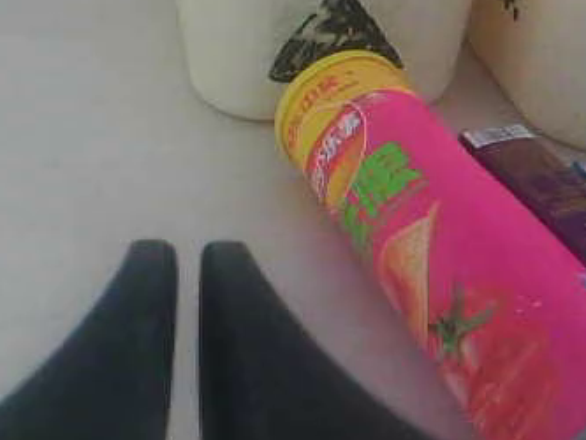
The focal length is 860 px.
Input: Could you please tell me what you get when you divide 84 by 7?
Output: Dividing 84 by 7 gives 12.
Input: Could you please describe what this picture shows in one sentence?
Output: A bright tube-shaped can with a tomato printed on it lies on a pale surface near some whitish containers and a dark package, with two dark gripper fingers in the foreground.
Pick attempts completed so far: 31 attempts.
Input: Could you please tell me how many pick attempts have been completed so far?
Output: So far, 31 pick attempts have been completed.
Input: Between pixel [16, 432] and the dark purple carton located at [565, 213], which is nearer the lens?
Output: pixel [16, 432]
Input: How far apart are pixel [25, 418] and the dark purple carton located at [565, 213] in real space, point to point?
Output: 11.9in
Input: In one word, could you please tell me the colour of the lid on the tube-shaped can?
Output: Yellow
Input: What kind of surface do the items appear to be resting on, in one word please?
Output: Tabletop
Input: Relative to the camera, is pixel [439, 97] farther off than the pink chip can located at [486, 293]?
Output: yes
